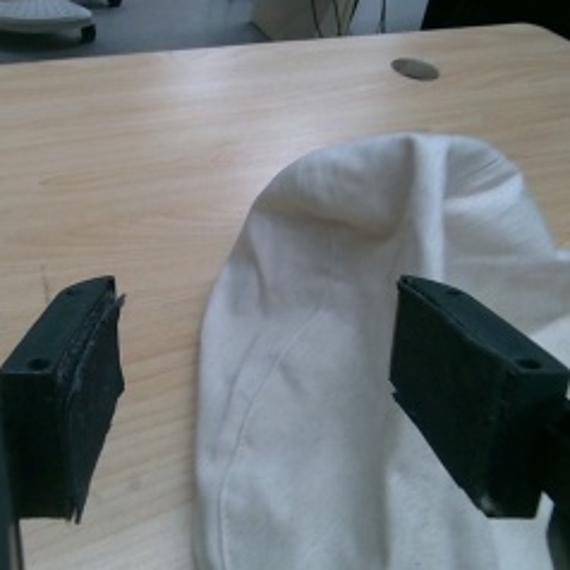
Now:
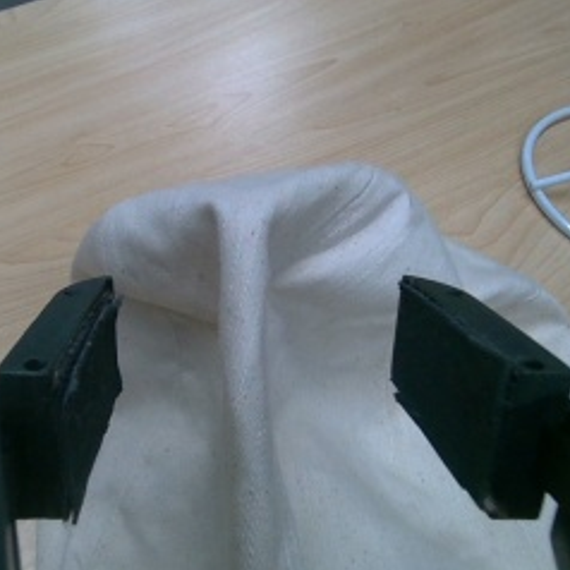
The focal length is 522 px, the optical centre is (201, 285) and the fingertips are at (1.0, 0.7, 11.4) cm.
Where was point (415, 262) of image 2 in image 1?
[524, 218]
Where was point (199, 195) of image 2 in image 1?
[397, 134]
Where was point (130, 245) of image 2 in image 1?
[334, 168]
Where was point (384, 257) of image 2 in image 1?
[504, 208]
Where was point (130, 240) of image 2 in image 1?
[334, 164]
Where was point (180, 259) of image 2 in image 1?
[373, 177]
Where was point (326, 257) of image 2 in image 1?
[466, 199]
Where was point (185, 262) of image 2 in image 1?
[376, 179]
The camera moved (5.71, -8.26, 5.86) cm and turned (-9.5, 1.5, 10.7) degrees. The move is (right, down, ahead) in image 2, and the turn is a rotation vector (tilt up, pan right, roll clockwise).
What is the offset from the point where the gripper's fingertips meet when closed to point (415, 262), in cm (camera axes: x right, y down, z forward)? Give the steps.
Same point in image 1: (524, 218)
Lens distortion: small
With the camera's turn undone = (524, 218) rotated by (9.5, -1.5, -10.7) degrees = (493, 69)
Shift in y = 69 - 262 = -193 px
Pixels from centre = 69 - 285 = -216 px
Depth = (focal length * move down - pixels from centre * move ahead) / shift = (522 * (-8.26) - (-216) * 5.86) / (-193) = (-4311.72 - (-1265.76)) / (-193) = -3045.96 / (-193) = 15.8 cm
Right of the camera = (x - centre x) * depth / focal length = (415 - 201) * 15.8 / 522 = 6.5 cm
Down from the camera = (y - centre y) * depth / focal length = (262 - 285) * 15.8 / 522 = -0.7 cm
From the fingertips = (right, down, depth) - fingertips = (6.5, -0.7, 15.8) - (1.0, 0.7, 11.4) = (5.5, -1.4, 4.4) cm
Between the fingers? no
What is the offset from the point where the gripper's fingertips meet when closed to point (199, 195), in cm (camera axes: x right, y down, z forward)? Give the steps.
Same point in image 1: (397, 134)
Lens distortion: small
With the camera's turn undone = (397, 134) rotated by (9.5, -1.5, -10.7) degrees = (353, 1)
Shift in y = 1 - 195 = -194 px
Pixels from centre = 1 - 285 = -284 px
Depth = (focal length * move down - pixels from centre * move ahead) / shift = (522 * (-8.26) - (-284) * 5.86) / (-194) = (-4311.72 - (-1664.24)) / (-194) = -2647.48 / (-194) = 13.6 cm
Right of the camera = (x - centre x) * depth / focal length = (199 - 201) * 13.6 / 522 = -0.1 cm
Down from the camera = (y - centre y) * depth / focal length = (195 - 285) * 13.6 / 522 = -2.3 cm
From the fingertips = (right, down, depth) - fingertips = (-0.1, -2.3, 13.6) - (1.0, 0.7, 11.4) = (-1.1, -3.0, 2.2) cm
Between the fingers? no
